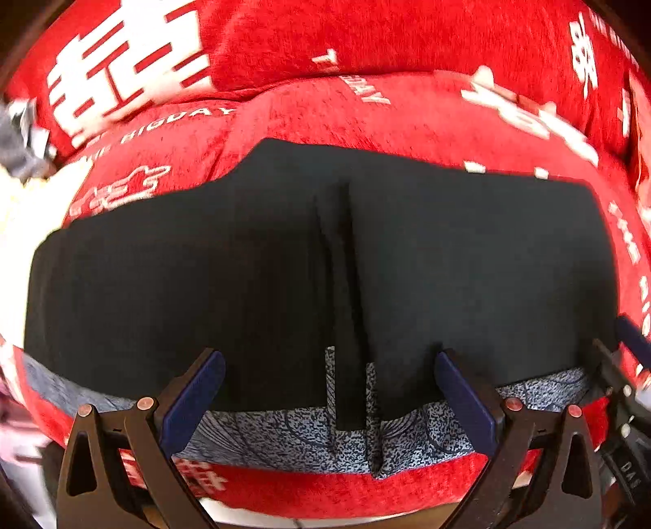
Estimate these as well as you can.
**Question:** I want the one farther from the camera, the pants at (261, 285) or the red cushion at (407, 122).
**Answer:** the red cushion

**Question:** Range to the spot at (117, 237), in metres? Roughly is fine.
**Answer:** ~0.14 metres

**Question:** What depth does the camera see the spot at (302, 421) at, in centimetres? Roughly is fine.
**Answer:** ~10 centimetres

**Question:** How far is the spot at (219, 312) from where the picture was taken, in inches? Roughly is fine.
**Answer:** ~5 inches

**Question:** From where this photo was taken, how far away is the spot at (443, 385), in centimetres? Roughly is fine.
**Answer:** ~9 centimetres

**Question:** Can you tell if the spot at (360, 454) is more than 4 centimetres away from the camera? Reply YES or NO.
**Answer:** YES

